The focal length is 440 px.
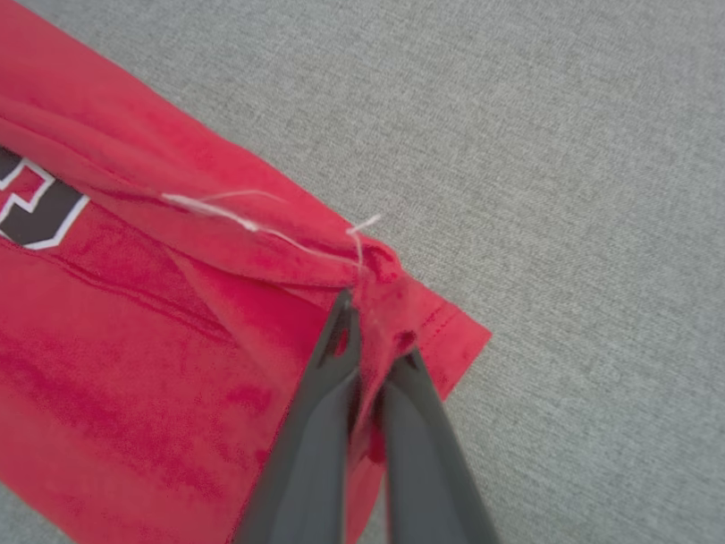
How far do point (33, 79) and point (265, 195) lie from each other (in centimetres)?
10.9

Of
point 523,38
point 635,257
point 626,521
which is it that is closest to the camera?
point 626,521

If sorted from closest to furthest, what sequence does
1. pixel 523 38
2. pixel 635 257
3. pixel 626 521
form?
1. pixel 626 521
2. pixel 635 257
3. pixel 523 38

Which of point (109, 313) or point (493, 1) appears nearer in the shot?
point (109, 313)

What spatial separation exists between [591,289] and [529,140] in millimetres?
62

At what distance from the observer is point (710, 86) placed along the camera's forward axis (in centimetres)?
18.6

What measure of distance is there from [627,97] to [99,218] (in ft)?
0.709

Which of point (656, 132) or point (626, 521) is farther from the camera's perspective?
point (656, 132)

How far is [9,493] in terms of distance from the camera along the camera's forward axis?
14.9 centimetres

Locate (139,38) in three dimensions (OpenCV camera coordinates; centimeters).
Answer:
(-9.8, -10.2, 18.4)

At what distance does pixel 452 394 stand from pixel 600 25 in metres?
0.175

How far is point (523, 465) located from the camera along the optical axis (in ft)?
0.477

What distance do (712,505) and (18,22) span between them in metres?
0.326

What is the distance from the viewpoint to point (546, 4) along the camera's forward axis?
19.5 cm

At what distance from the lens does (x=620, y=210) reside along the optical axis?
16.7cm

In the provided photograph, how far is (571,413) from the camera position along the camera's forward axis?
14.9 cm

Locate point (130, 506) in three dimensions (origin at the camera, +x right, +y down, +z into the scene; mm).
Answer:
(-76, 77, 142)

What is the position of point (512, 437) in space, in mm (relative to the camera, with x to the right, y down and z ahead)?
(49, 54, 147)

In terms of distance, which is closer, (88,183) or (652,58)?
(88,183)

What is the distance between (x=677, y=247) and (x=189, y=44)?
21.2cm

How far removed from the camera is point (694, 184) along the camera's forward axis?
0.172m

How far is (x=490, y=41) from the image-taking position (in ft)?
0.612

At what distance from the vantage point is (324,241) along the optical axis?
149 millimetres
